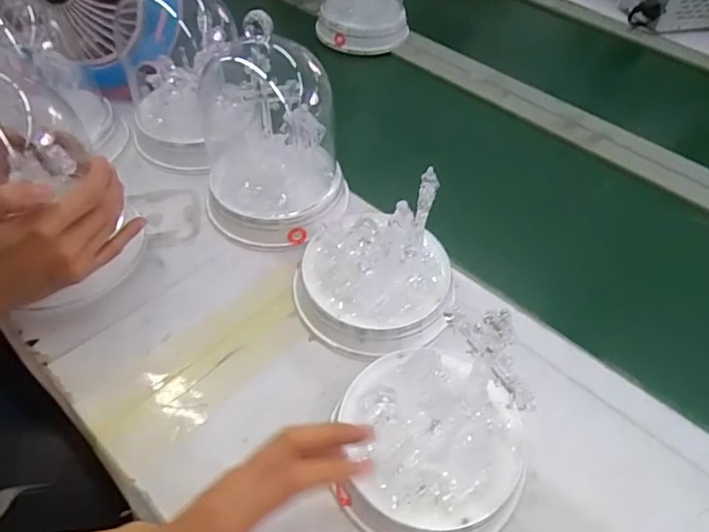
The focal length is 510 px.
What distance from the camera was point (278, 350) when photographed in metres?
0.452

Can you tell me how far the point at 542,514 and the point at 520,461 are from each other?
45 mm

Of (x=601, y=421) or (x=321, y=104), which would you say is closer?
(x=601, y=421)

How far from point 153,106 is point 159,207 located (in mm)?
136

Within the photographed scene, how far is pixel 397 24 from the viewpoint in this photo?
2.595 ft

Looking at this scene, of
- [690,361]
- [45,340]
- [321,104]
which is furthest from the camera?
[690,361]

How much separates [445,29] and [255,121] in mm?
1340

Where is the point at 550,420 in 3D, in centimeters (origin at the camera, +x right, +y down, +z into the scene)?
(16.3, 12.7, 40.9)

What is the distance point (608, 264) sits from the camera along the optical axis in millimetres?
716

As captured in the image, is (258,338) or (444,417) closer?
(444,417)

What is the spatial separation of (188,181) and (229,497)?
40.4 cm

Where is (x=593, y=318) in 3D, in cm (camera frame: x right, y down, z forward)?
(37.0, 8.0, 76.0)

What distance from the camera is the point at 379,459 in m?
0.353

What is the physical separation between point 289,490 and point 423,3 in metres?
1.490

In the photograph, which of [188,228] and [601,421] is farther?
[188,228]

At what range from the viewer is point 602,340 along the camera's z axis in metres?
0.763

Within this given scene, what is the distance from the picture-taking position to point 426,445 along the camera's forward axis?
1.182ft

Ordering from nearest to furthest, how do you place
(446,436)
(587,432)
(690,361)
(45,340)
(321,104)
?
(446,436), (587,432), (45,340), (321,104), (690,361)

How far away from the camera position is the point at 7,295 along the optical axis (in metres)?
0.416

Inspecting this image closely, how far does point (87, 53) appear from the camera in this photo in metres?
0.650

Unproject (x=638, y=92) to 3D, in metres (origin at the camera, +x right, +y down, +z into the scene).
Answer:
(0.581, -0.356, 1.003)

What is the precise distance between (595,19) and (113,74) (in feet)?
2.699

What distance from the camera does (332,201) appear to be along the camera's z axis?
535 mm
